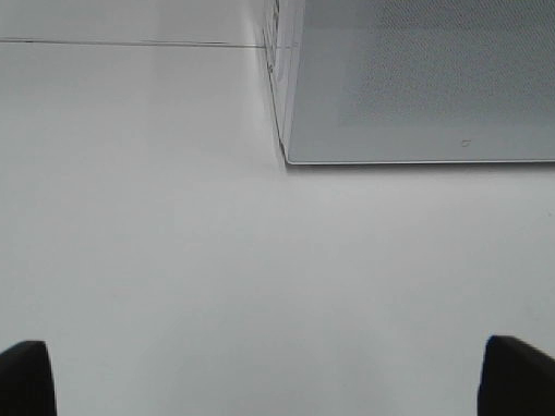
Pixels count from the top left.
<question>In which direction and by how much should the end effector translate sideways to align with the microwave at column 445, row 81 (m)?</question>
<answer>0.162 right</answer>
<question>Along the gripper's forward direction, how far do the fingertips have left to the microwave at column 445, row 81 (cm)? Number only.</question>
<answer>39.1</answer>
